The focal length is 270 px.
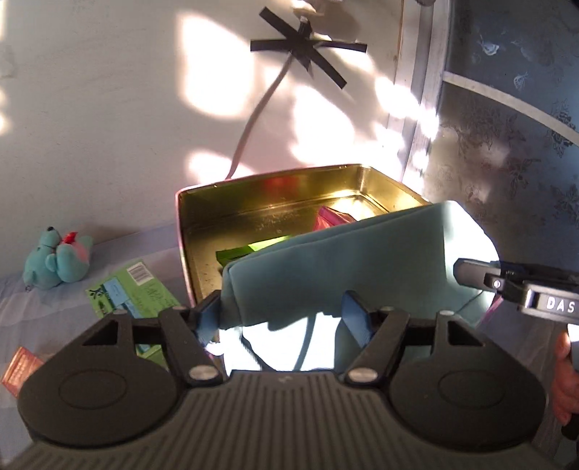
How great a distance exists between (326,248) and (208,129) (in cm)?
28.6

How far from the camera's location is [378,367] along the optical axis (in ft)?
0.207

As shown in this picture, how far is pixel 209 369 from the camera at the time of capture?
0.063 m

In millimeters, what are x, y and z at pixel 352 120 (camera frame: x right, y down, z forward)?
(137, -226, 492)

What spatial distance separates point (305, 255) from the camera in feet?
0.517

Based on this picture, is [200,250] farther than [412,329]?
Yes

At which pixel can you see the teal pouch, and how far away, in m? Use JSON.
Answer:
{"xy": [337, 260], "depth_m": 0.160}

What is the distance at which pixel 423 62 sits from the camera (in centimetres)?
43.4

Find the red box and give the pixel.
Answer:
[18, 365]

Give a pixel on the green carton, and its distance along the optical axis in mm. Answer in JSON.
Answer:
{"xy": [130, 289], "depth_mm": 243}

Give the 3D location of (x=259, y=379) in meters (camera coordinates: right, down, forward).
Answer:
(-0.006, 0.036, 0.060)

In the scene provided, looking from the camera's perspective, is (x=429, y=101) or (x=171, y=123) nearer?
(x=171, y=123)

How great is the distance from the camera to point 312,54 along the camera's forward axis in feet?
1.196

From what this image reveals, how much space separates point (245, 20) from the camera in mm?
286

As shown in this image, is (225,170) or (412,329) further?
(225,170)

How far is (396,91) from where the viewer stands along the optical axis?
1.627ft

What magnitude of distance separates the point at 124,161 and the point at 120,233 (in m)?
0.114

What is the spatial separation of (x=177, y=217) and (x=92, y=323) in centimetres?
15.8

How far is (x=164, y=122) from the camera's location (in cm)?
31.9

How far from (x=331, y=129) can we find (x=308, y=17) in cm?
21.7
